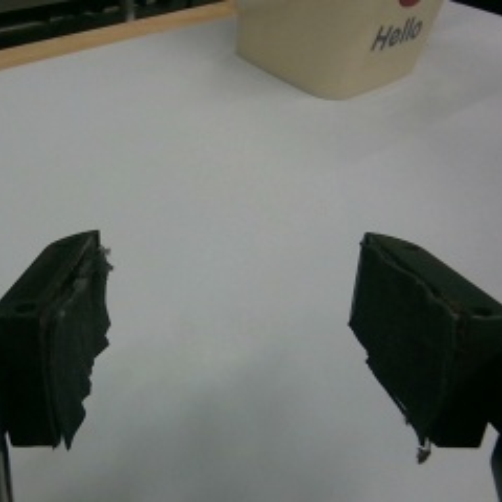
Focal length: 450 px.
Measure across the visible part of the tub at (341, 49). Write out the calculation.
Physical size ≈ 17.0 cm
Opposite edges: (237, 50), (421, 50)
Apparent size = 421 - 237 = 184 px
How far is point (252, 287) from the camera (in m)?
0.238
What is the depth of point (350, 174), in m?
0.315
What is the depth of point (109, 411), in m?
0.188
